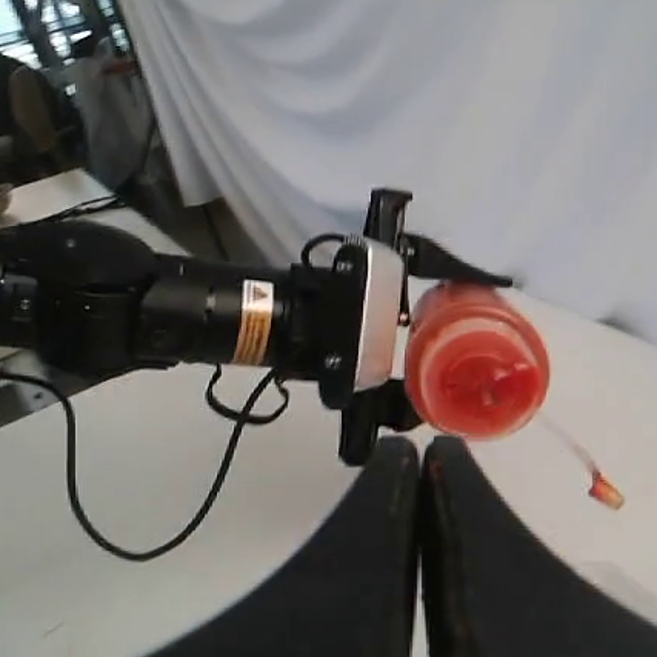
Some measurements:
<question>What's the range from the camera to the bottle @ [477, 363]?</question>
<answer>about 34.0 cm</answer>
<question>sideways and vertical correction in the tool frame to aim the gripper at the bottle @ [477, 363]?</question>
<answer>right 3.2 cm / down 6.4 cm</answer>
